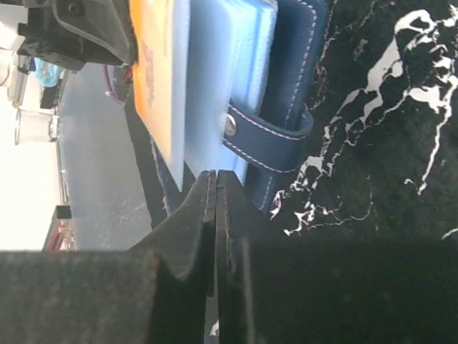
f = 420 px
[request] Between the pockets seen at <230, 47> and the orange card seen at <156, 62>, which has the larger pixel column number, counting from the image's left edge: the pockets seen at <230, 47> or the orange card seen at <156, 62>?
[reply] The pockets
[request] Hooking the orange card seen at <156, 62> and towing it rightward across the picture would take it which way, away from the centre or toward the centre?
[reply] Toward the centre
